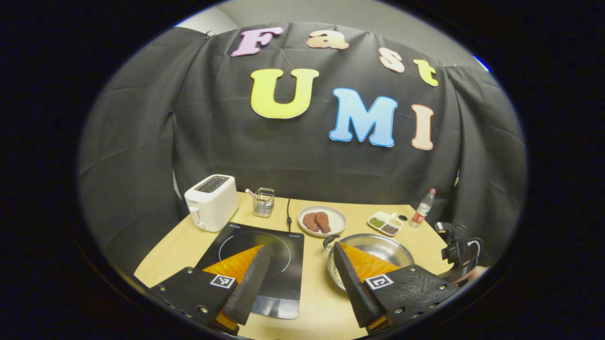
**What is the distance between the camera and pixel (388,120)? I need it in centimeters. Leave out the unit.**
70.1

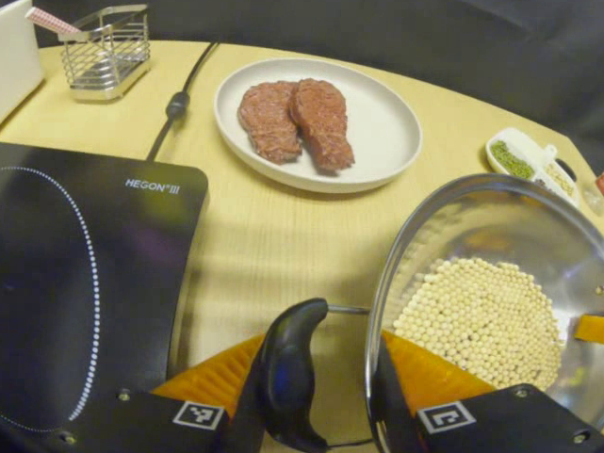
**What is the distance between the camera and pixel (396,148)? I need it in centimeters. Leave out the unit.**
30.7

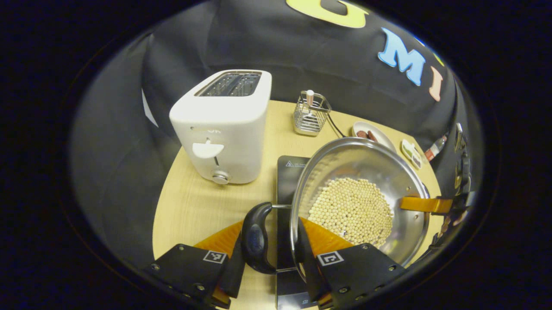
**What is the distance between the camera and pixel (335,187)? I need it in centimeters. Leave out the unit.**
20.7

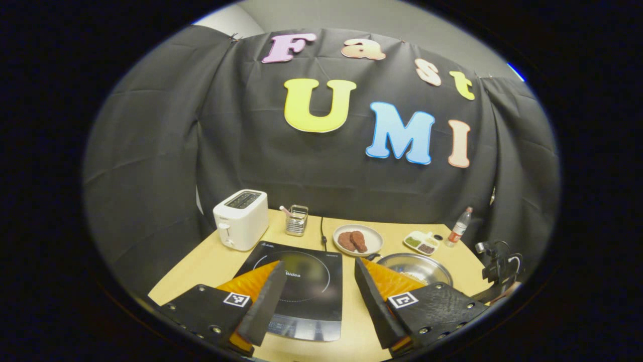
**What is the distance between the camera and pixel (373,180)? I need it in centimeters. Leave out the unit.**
79.1

